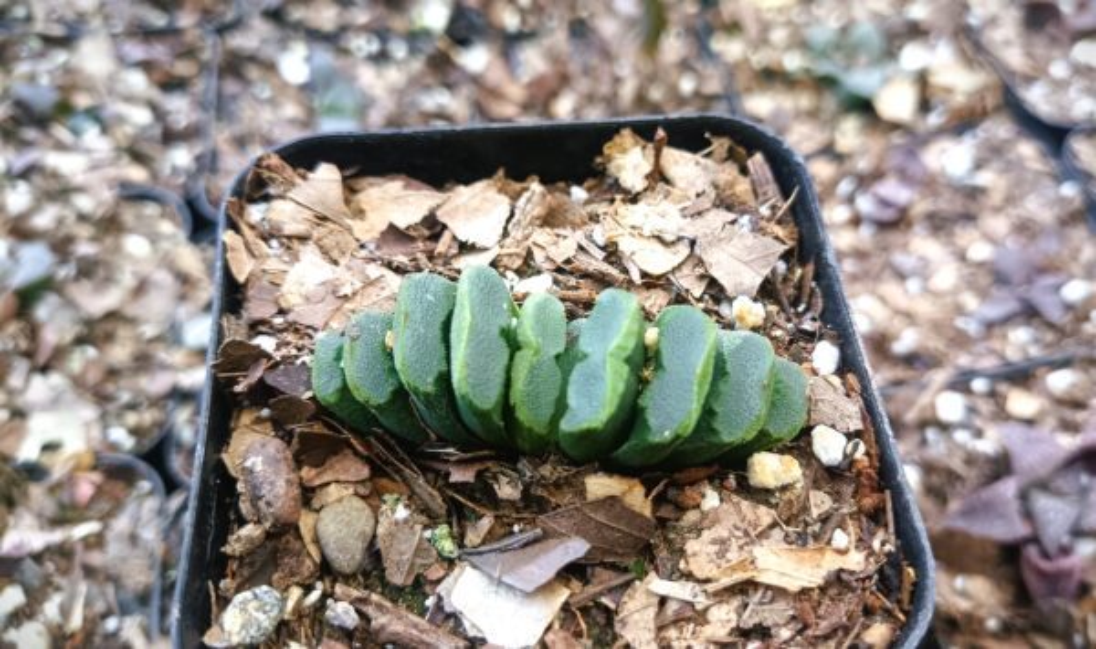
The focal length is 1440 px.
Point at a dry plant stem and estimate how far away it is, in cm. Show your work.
Location: (406, 476)
Edge pixels: (351, 437), (446, 514)
Span in pixels = √((446 - 351)² + (514 - 437)²) = 122 px
Physical span ≈ 1.5 cm
Depth = focal length · physical span / span in pixels = 1440 · 1.5 / 122 = 17.7 cm
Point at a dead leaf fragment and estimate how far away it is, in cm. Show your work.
Location: (530, 562)
Edge pixels: (468, 562), (589, 549)
Span in pixels = √((589 - 468)² + (562 - 549)²) = 122 px
Physical span ≈ 1.5 cm
Depth = focal length · physical span / span in pixels = 1440 · 1.5 / 122 = 17.7 cm
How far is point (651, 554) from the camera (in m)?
0.178
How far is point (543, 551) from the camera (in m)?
0.174
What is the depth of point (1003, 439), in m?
0.239
